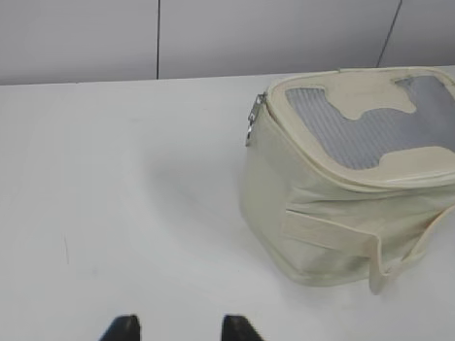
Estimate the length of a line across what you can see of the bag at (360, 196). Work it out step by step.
Real size ≈ 18.6 cm
Endpoints: (360, 70), (360, 278)
Apparent size = 278 − 70 = 208 px
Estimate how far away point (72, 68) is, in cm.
65.7
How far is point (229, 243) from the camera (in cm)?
47.6
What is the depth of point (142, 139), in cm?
58.7
